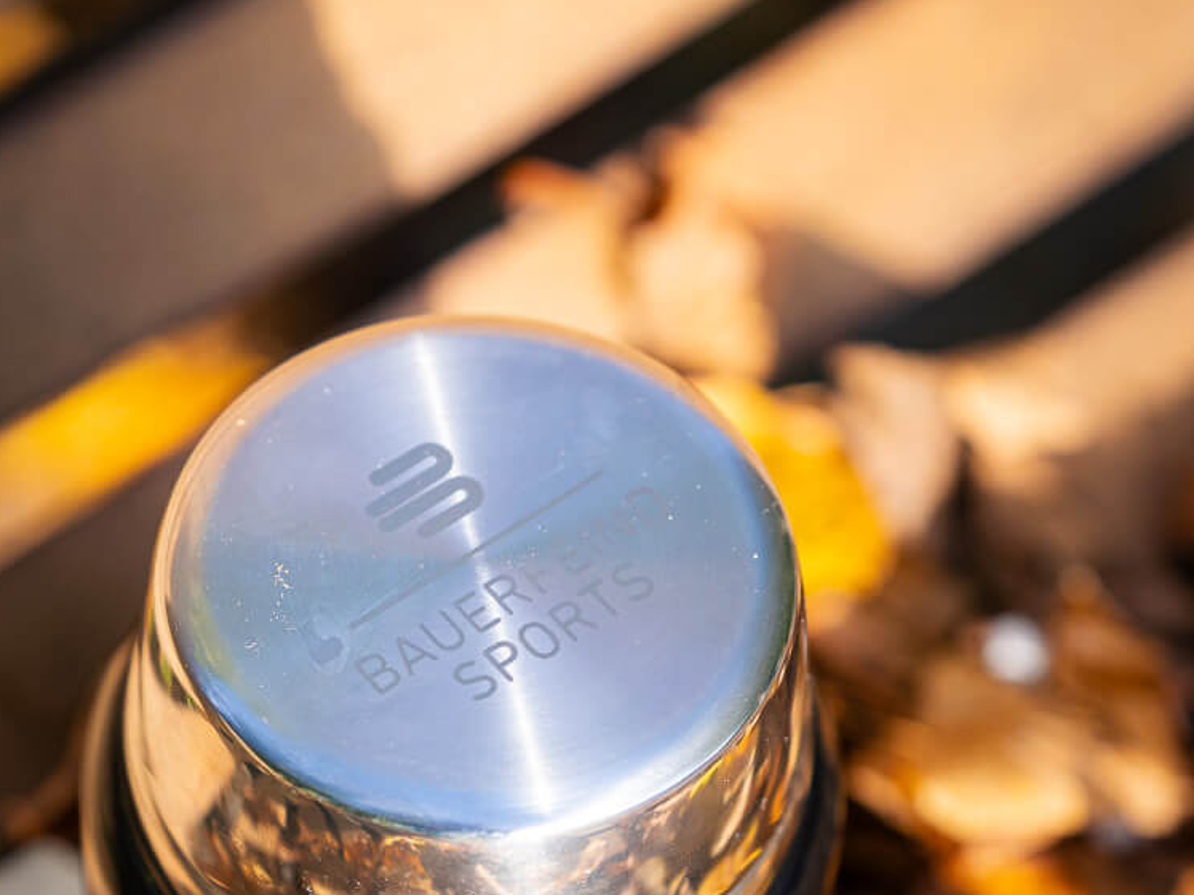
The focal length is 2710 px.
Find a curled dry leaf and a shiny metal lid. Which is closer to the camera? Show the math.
Curled dry leaf: pixel (1036, 742), depth ~ 46.4 cm
Shiny metal lid: pixel (469, 681), depth ~ 34.0 cm
Comparison: 34.0 < 46.4
Answer: shiny metal lid
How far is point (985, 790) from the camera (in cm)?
45.6
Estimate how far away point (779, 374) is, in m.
0.533
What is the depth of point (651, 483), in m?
0.354
